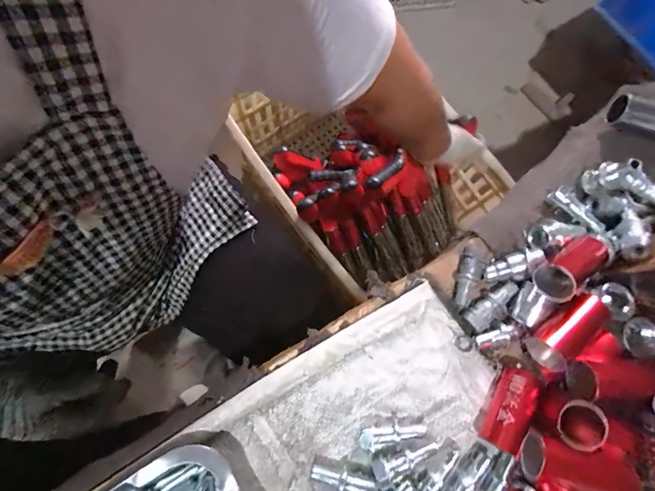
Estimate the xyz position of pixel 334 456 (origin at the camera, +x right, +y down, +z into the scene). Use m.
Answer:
(0.005, 0.169, 0.284)

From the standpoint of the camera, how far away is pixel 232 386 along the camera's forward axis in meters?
0.291

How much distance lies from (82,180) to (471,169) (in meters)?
0.696

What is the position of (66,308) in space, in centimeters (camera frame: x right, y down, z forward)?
(-21.3, 5.2, 29.0)

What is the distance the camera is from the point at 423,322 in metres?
0.303

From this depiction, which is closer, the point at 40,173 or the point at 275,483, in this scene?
the point at 40,173

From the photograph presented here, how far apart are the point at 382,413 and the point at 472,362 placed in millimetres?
86

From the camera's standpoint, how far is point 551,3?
1.103 meters

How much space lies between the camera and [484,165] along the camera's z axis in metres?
0.656

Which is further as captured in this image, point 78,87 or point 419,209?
point 419,209

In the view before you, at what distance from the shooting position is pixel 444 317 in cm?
30.3

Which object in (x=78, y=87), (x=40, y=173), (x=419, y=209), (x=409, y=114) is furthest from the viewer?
(x=419, y=209)

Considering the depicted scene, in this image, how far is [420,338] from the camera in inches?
11.92

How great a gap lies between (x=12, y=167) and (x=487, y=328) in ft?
1.086

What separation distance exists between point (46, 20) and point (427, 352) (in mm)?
312

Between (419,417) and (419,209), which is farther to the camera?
(419,209)

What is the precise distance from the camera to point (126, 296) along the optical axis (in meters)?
0.379

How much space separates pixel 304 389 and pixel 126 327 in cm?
24.4

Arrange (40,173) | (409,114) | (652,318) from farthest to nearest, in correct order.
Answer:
(409,114), (652,318), (40,173)

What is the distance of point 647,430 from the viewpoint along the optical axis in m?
0.242

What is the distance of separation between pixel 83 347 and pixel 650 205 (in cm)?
58.5

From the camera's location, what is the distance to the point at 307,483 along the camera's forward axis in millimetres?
280

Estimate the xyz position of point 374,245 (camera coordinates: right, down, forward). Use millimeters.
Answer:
(97, 0, 729)
